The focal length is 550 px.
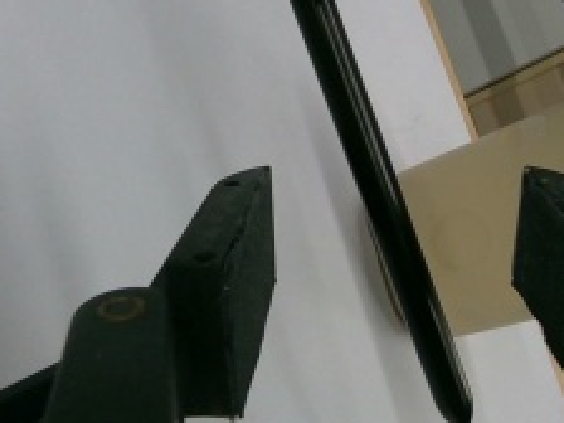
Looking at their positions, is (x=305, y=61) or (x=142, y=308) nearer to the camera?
(x=142, y=308)

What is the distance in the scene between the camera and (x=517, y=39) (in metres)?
1.354

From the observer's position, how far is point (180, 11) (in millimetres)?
216

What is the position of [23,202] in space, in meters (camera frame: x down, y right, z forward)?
(-0.003, -0.064, 0.146)

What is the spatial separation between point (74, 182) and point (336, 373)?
11.8cm

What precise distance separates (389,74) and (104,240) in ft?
0.812

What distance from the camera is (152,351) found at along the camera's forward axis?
0.060 m

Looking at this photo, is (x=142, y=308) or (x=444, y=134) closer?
(x=142, y=308)

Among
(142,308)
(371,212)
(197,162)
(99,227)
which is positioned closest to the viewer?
(142,308)

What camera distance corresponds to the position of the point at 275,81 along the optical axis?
250 millimetres

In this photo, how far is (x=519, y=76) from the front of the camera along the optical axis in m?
1.366

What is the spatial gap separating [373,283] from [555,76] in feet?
4.260

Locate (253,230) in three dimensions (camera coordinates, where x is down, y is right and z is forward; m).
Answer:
(0.003, -0.004, 0.084)

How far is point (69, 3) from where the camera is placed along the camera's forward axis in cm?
17.7

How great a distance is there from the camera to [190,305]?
0.071 meters

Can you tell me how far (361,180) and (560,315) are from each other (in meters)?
0.040

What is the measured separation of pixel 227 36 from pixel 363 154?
157 millimetres

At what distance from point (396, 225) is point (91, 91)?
115 millimetres

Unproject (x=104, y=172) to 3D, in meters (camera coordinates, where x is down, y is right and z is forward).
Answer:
(-0.012, -0.051, 0.166)

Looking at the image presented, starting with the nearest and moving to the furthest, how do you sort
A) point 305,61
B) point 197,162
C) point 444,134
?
point 197,162
point 305,61
point 444,134

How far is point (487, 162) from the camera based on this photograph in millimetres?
223

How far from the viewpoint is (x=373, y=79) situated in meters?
0.332

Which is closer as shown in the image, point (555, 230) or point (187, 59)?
point (555, 230)
